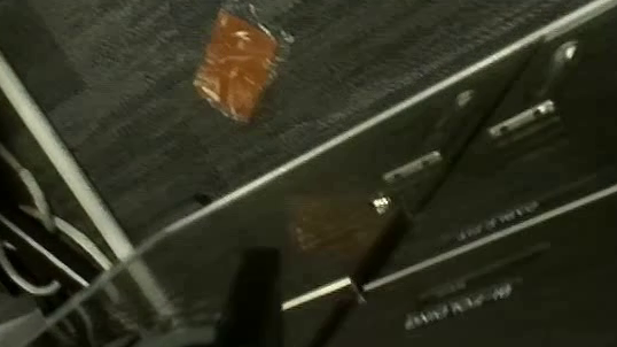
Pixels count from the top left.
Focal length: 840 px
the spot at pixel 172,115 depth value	136 centimeters.
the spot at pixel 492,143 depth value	56 centimeters.
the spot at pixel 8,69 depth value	143 centimeters.
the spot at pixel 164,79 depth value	134 centimeters.
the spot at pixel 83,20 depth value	136 centimeters.
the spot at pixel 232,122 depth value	132 centimeters.
